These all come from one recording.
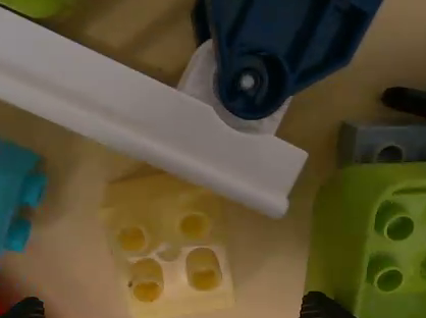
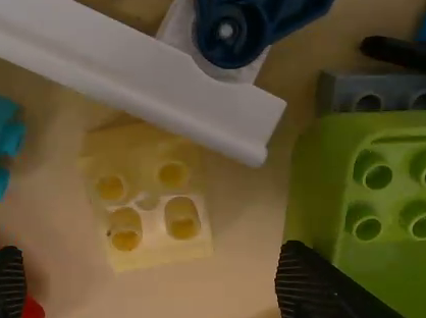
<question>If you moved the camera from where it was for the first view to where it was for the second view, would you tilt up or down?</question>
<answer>Down</answer>
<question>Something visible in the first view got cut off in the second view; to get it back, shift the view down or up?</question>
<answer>Up</answer>
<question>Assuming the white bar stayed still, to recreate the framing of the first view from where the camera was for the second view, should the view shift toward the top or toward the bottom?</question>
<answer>Toward the top</answer>
